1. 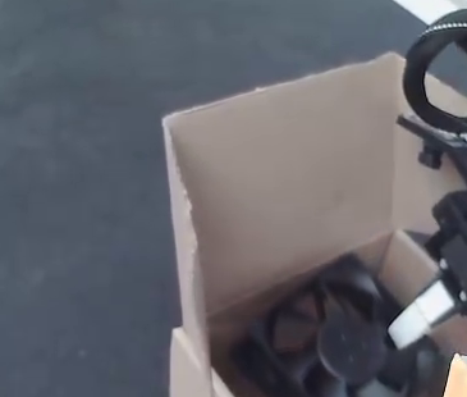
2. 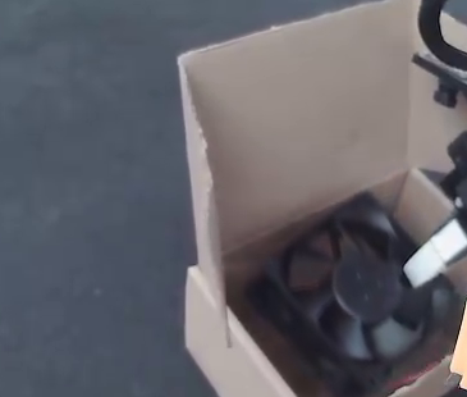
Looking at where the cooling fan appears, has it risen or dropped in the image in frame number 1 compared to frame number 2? Dropped.
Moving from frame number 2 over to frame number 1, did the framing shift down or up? Up.
